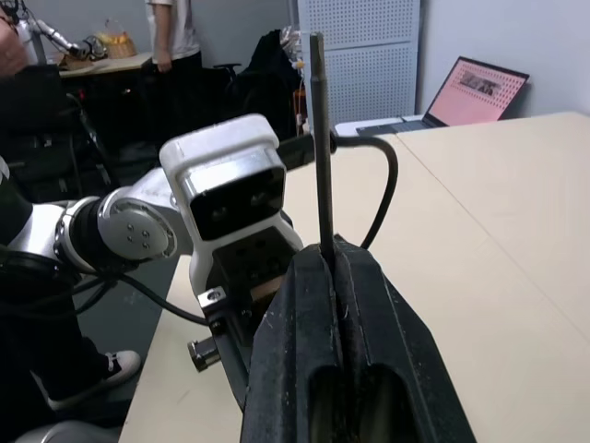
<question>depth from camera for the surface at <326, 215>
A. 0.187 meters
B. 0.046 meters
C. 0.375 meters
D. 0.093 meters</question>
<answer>D</answer>
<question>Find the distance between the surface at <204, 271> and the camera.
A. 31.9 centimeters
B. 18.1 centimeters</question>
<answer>B</answer>
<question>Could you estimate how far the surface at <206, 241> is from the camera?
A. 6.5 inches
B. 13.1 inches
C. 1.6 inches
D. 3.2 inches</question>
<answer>A</answer>
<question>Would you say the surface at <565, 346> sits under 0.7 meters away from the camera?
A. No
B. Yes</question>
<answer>B</answer>
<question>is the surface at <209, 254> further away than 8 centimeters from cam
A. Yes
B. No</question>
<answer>A</answer>
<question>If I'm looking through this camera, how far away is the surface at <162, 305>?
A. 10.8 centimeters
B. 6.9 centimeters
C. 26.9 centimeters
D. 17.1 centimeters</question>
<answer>C</answer>
